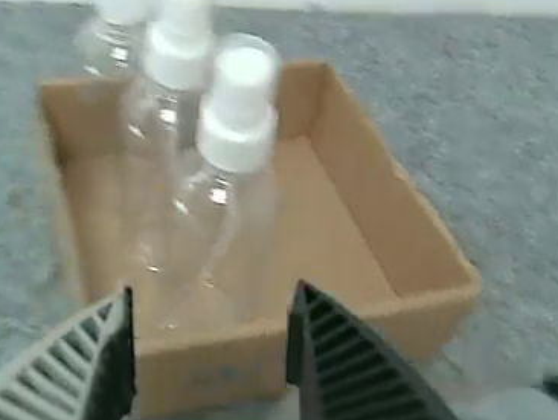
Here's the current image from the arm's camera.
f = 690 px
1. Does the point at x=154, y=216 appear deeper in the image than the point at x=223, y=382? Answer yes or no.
Yes.
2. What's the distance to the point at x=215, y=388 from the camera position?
12 inches.
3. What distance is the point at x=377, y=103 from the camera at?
19 inches.
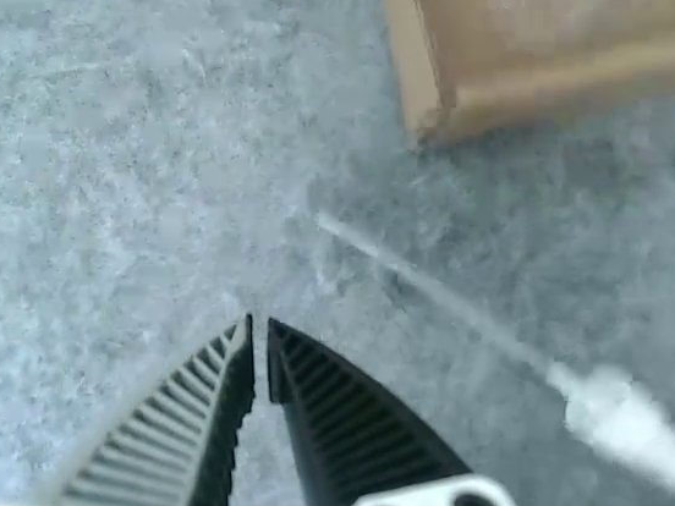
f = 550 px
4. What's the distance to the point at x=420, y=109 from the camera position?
8 inches.
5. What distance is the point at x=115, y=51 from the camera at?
9 inches.
